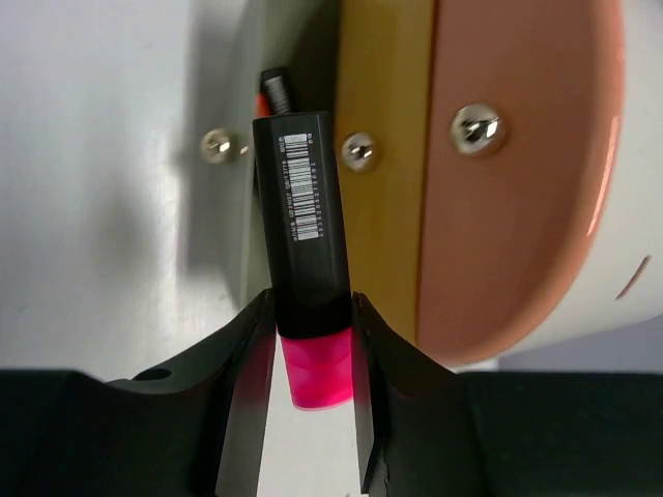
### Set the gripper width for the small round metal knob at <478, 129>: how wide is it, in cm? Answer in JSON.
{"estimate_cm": 2.1}

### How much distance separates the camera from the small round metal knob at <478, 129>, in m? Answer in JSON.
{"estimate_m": 0.159}

